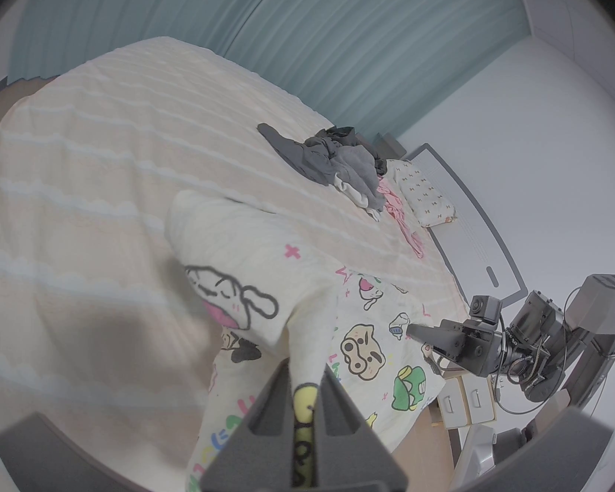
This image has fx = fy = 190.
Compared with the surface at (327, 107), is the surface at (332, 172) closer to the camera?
Yes.

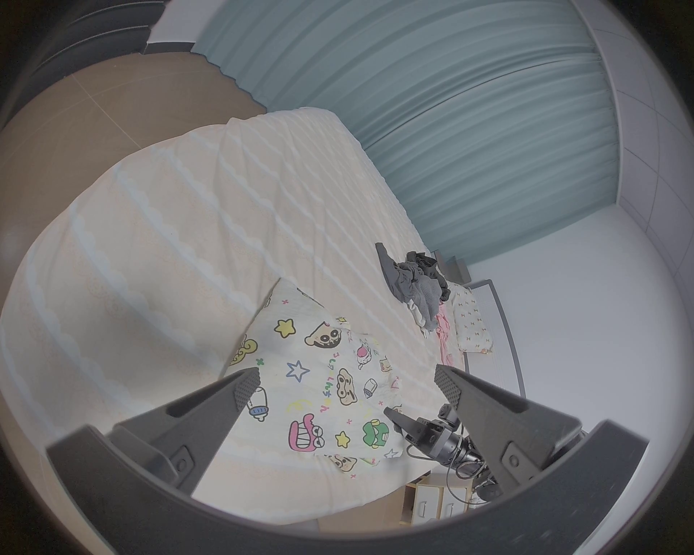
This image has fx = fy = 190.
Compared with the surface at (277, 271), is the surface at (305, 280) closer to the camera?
No.

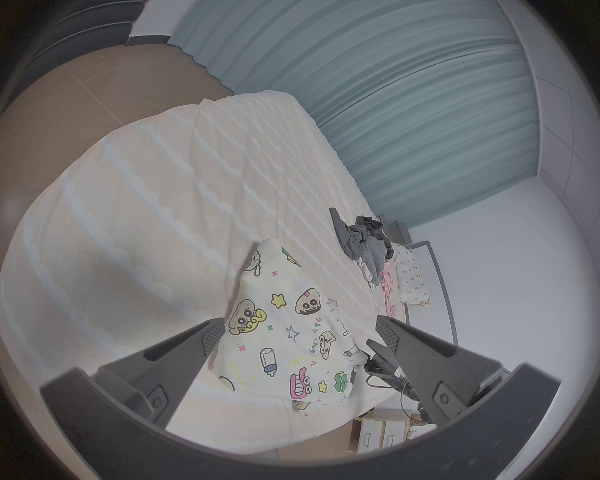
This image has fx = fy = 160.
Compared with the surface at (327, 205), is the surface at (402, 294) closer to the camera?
No.

